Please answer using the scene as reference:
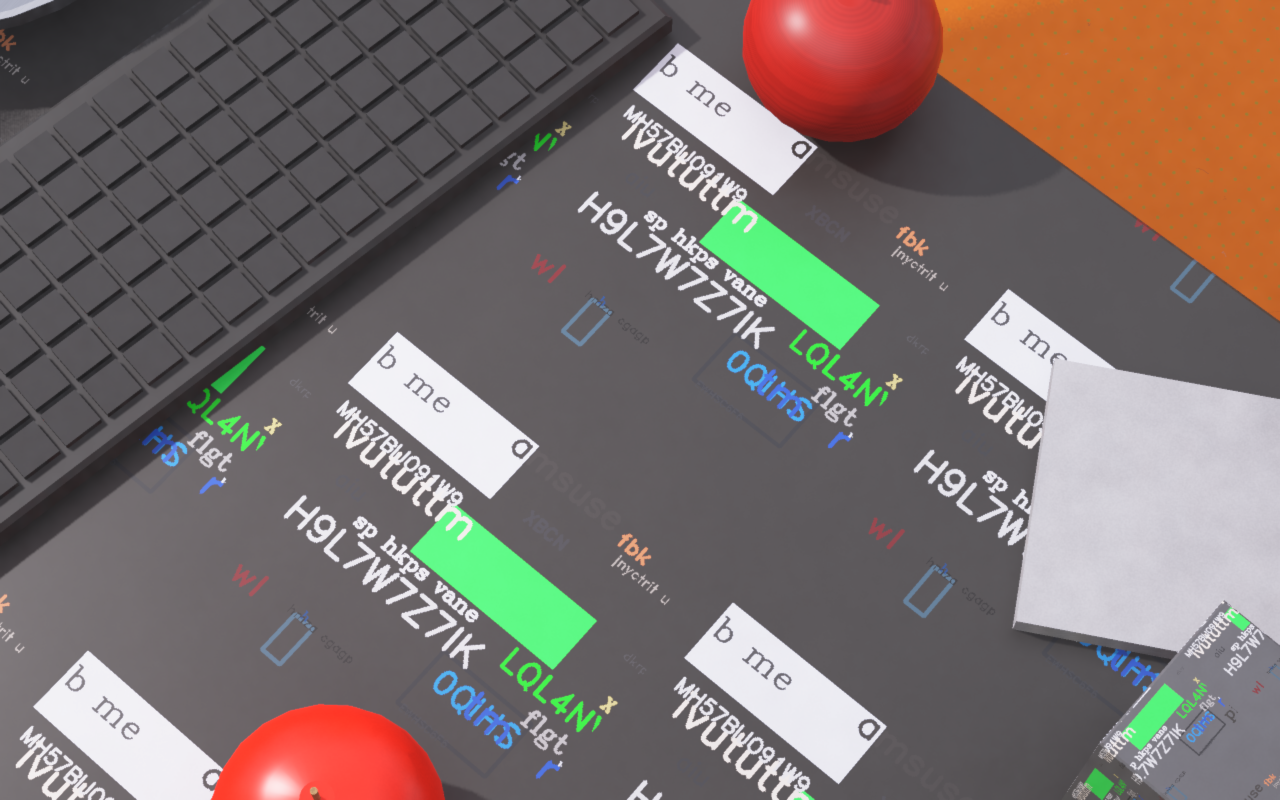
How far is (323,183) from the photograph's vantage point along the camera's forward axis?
1.004 m

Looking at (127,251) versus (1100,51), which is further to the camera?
(1100,51)

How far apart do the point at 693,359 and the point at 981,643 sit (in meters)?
0.154

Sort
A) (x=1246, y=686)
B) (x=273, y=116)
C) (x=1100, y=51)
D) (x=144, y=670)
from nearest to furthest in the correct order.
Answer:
(x=1246, y=686), (x=144, y=670), (x=273, y=116), (x=1100, y=51)

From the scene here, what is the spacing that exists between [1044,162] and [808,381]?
5.28 inches

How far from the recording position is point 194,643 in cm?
95.2

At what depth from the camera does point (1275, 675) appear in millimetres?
821

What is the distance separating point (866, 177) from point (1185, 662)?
278 millimetres

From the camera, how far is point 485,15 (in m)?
1.033

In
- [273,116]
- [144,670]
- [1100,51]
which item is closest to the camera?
[144,670]

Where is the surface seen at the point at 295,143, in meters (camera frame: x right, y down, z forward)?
(-0.134, -0.100, 1.011)

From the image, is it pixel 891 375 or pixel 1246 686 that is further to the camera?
pixel 891 375

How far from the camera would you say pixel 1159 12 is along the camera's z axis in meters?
2.132

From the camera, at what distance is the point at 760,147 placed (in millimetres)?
1031

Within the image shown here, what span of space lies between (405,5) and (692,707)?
0.999 ft

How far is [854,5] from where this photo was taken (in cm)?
97.3

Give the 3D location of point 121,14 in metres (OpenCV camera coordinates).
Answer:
(-0.209, -0.156, 1.051)

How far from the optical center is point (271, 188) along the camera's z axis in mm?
1003

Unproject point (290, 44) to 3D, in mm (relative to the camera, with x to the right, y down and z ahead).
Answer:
(-138, -141, 1031)

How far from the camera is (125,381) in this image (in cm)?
97.2

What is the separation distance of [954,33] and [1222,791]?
1.384 meters

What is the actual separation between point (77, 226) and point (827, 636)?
325mm
